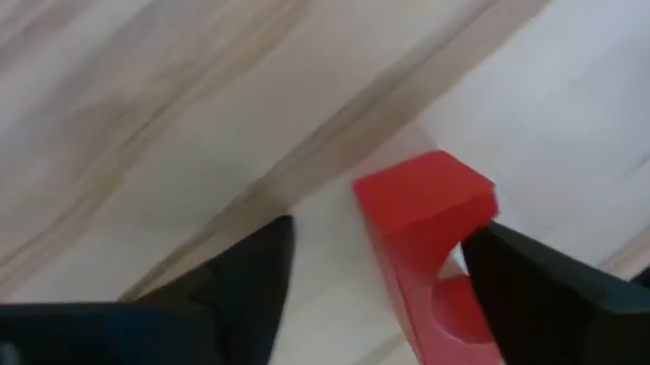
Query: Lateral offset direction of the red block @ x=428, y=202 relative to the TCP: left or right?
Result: right
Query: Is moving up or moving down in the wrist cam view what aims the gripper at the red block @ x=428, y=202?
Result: up
